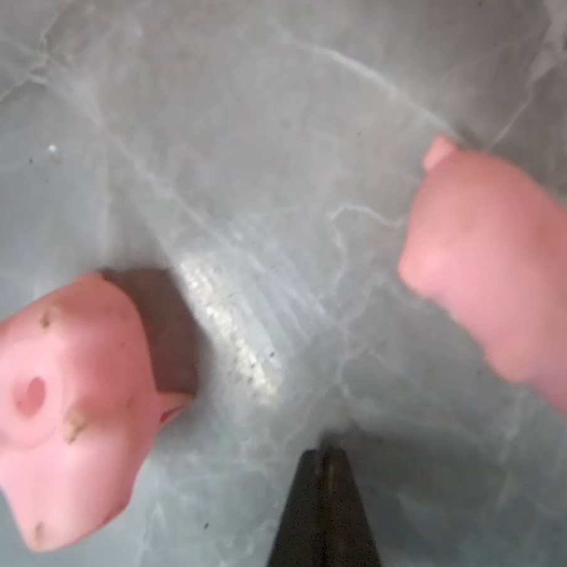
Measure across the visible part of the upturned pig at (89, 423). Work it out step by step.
Actual size ≈ 4.0 cm
Opposite edges: (17, 313), (133, 490)
Size in the image = √((133 - 17)² + (490 - 313)²) = 212 px
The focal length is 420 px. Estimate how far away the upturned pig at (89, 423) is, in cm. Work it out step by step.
Distance = focal length × actual size / size in the image = 420 × 4.0 / 212 = 7.9 cm
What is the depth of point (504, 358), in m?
0.065
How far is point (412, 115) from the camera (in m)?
0.094
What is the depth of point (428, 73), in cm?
9.3
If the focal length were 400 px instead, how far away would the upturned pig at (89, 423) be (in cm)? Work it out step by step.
Distance = focal length × actual size / size in the image = 400 × 4.0 / 212 = 7.5 cm
